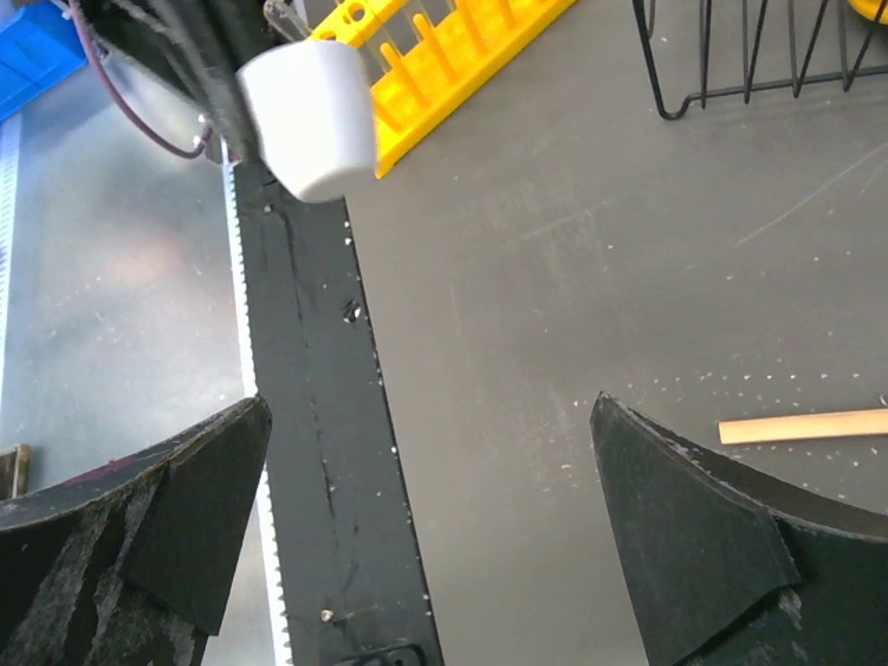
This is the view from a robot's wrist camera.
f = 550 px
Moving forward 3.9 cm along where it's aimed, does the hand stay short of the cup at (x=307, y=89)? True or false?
True.
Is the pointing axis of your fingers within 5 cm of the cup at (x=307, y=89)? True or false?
False.
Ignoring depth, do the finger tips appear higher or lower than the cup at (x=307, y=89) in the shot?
Lower.
